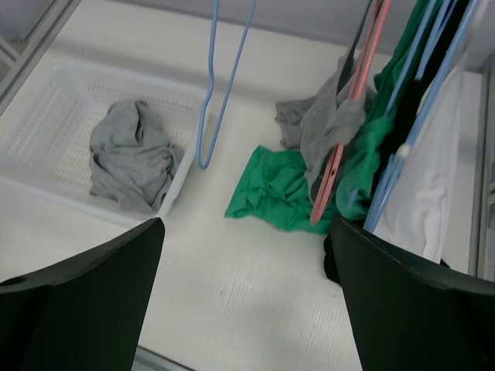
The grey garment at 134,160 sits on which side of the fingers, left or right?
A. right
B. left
B
